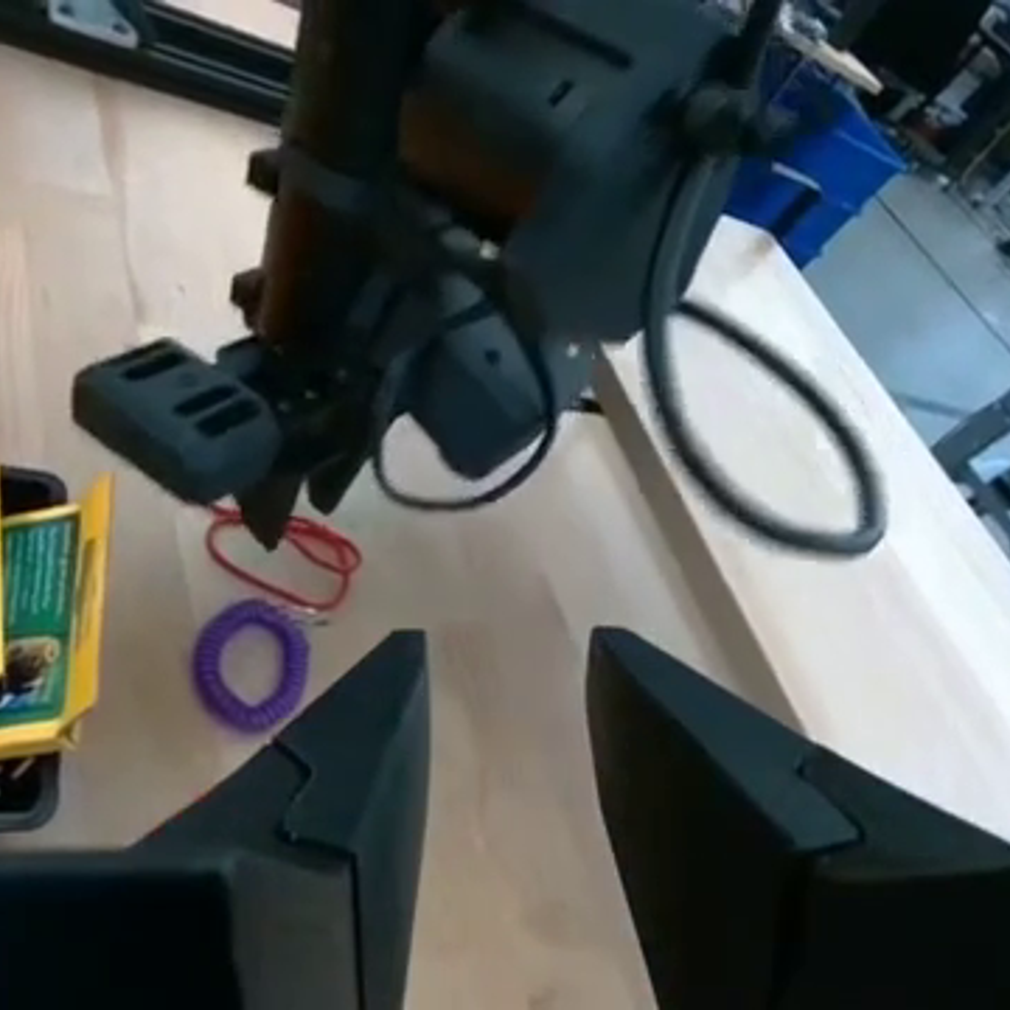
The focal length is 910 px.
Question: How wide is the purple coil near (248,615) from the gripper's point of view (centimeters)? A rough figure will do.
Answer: 4 cm

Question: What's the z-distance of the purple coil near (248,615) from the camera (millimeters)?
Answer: 351 mm

